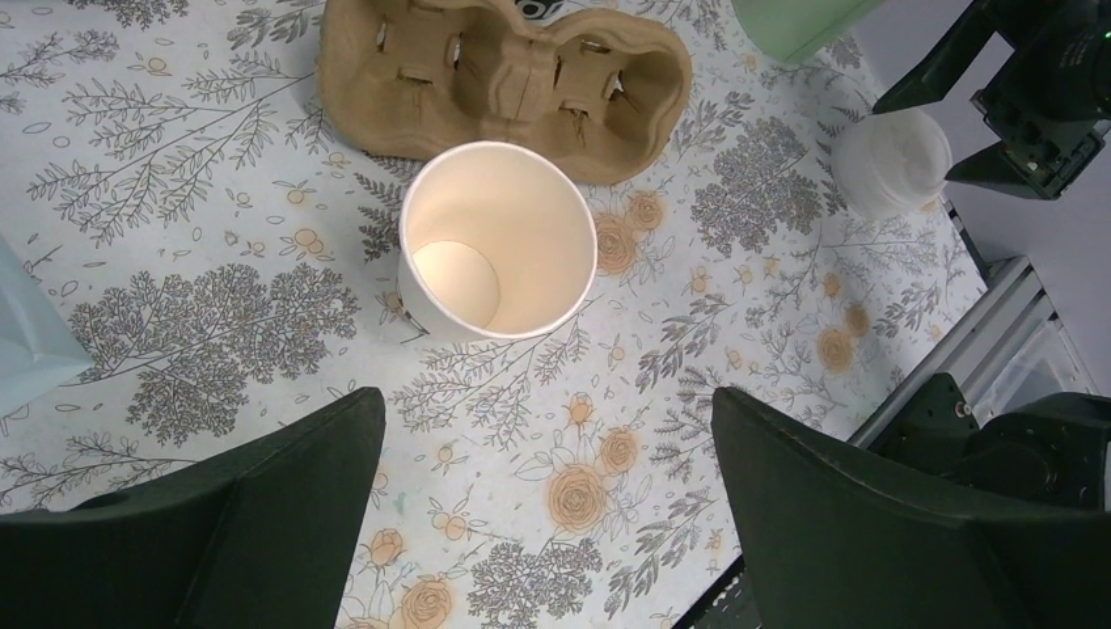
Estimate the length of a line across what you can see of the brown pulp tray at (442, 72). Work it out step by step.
Actual size: about 21.5 cm
Opposite edges: (319, 64), (684, 106)
Size in the image = sqrt((684 - 319)^2 + (106 - 64)^2) = 367 px
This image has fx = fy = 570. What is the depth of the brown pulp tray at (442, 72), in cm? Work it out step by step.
Depth = focal length * actual size / size in the image = 570 * 21.5 / 367 = 33.4 cm
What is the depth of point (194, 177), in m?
0.298
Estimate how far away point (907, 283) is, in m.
0.519
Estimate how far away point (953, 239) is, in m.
0.561
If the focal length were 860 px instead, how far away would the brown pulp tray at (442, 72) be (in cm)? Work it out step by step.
Depth = focal length * actual size / size in the image = 860 * 21.5 / 367 = 50.4 cm
